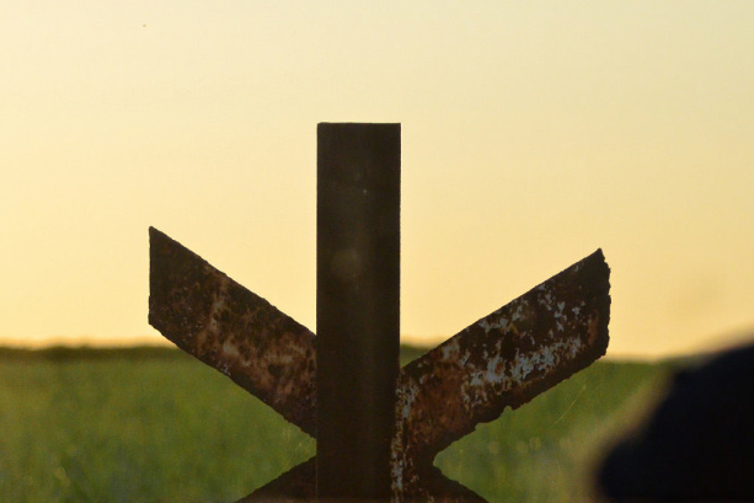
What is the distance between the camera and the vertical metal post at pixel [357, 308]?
Roughly 4.55m from the viewpoint.

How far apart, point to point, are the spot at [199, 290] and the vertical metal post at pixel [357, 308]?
roughly 0.38m

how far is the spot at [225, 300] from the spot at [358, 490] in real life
0.54m

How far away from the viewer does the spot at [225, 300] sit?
Its depth is about 4.64m.

